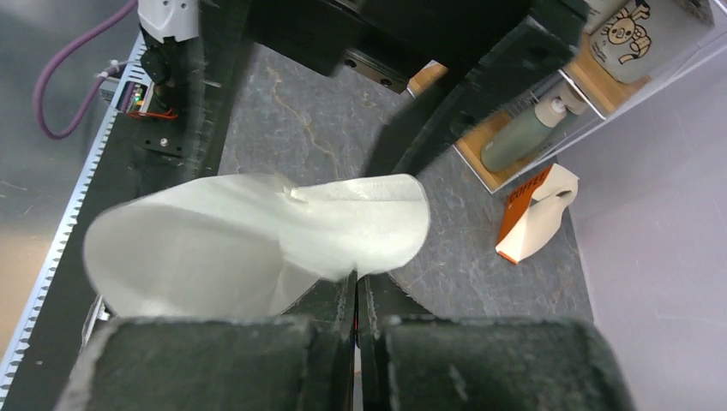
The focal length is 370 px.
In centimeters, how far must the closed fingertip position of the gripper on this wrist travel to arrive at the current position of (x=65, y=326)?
42.3

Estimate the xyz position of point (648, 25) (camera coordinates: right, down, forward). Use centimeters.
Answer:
(39.3, -24.9, 50.2)

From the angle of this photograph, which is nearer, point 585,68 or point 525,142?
point 585,68

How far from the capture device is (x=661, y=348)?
59.0cm

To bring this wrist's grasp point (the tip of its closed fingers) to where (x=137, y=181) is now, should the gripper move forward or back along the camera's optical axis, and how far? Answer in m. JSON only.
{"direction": "forward", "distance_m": 0.338}

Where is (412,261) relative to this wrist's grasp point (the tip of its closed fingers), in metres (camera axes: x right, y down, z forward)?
(0.084, 0.072, 0.449)

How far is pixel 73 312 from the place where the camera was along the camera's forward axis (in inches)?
16.02

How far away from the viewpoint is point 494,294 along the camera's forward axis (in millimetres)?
632

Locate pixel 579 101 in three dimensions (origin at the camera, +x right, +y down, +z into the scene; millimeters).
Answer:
(342, -166, 578)

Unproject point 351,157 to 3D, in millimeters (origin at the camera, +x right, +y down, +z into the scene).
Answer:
(-18, -85, 637)

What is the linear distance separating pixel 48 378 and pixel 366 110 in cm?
57.9

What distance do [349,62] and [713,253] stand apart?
0.67m

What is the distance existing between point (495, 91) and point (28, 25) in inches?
26.85

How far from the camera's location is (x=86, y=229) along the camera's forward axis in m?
0.44

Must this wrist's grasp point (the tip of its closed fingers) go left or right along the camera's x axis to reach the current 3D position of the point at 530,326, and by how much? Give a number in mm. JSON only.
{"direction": "right", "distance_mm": 18}

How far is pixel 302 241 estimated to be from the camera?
0.368 ft

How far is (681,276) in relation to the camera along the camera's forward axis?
0.58 metres

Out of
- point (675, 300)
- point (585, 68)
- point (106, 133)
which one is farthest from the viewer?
point (675, 300)

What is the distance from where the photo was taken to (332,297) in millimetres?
89

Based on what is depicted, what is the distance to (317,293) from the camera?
0.09 meters

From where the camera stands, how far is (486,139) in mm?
760

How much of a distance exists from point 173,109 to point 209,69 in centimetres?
47.0

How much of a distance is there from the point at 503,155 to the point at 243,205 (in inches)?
25.80

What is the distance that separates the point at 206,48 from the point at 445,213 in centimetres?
58.4

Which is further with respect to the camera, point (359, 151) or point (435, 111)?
point (359, 151)

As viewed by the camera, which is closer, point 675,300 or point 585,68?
point 585,68

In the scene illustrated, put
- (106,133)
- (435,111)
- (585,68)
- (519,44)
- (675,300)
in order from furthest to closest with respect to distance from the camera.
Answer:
1. (675,300)
2. (585,68)
3. (106,133)
4. (435,111)
5. (519,44)
